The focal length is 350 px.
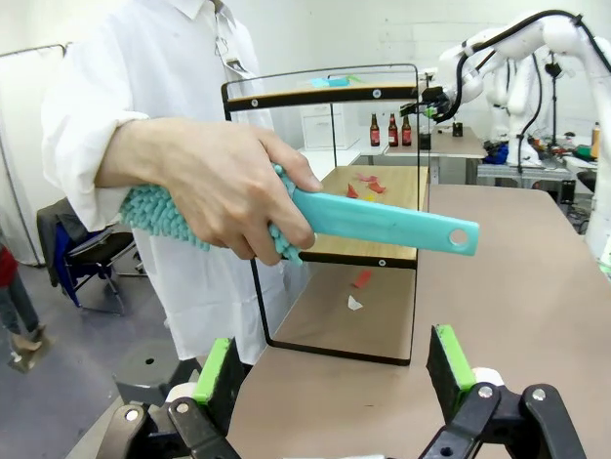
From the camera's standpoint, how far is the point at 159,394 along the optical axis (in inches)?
38.64

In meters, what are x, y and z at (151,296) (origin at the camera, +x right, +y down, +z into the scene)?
(-0.986, 0.425, 2.104)

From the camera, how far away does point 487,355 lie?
16.53 inches

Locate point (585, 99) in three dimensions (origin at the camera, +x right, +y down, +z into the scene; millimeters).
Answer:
(2649, -1254, 2450)

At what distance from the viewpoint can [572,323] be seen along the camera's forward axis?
0.43m

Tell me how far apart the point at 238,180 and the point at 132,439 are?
17.7 centimetres

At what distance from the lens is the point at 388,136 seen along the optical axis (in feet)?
7.11

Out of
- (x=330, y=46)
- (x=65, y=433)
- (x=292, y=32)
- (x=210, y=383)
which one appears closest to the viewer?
(x=210, y=383)

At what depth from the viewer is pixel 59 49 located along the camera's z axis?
6.541ft

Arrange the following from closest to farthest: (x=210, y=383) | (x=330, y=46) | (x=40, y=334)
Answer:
1. (x=210, y=383)
2. (x=40, y=334)
3. (x=330, y=46)

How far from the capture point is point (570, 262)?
58.4 centimetres

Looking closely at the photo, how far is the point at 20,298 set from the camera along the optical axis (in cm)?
156.7

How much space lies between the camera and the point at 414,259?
36.9 centimetres

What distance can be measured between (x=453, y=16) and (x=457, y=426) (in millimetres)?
3432

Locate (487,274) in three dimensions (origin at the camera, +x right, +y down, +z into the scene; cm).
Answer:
(33.7, 8.3, 59.6)

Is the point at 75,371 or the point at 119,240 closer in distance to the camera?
the point at 75,371

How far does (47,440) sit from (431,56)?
12.511 feet

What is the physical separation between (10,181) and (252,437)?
311.8 cm

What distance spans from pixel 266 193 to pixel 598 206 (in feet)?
3.29

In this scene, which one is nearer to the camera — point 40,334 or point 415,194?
point 415,194

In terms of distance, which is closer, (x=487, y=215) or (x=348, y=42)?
(x=487, y=215)

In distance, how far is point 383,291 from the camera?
600 mm

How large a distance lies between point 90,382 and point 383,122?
2281mm
